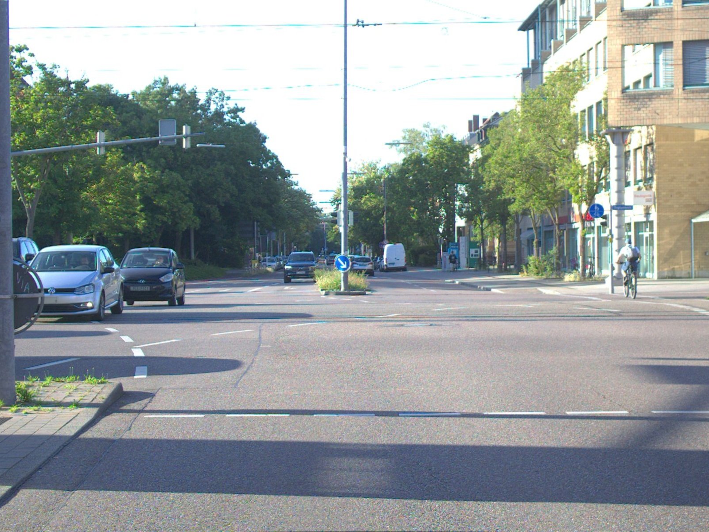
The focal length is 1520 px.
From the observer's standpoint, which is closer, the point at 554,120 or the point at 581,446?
the point at 581,446

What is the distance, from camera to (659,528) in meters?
7.92

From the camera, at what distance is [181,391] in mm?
14864

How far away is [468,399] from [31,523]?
21.0ft

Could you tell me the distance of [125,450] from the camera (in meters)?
10.8

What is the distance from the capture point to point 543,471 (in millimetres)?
9769

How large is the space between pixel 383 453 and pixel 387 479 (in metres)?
1.16

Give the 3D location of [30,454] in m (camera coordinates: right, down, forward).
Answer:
(-2.24, 1.29, 10.51)

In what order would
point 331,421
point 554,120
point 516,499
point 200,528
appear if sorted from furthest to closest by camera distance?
point 554,120
point 331,421
point 516,499
point 200,528

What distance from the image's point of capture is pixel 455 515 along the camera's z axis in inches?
326

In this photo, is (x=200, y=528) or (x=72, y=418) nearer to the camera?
(x=200, y=528)

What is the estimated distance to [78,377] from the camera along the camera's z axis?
16.6 meters

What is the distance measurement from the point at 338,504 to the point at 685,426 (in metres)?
4.36

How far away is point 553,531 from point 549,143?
69.4 meters

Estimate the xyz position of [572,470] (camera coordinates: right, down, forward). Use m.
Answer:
(1.40, 1.30, 9.77)

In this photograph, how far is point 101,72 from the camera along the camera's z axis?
3009 inches

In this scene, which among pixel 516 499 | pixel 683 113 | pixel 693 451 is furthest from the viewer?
pixel 683 113

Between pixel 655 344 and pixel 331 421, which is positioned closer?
pixel 331 421

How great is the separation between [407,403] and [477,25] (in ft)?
53.4

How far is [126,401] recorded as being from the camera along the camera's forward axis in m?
13.7

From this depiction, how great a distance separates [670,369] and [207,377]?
16.6 ft

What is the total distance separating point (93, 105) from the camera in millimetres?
77058

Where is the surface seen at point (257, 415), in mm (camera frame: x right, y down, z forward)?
(-817, 1243, 12752)
